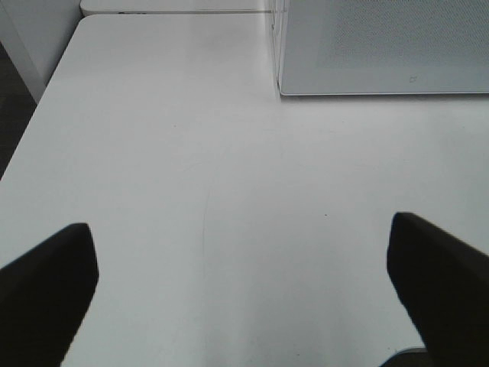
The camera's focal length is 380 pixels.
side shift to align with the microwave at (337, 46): Right: 5 inches.
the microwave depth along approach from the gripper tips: 15 inches.
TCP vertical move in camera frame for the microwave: Up.
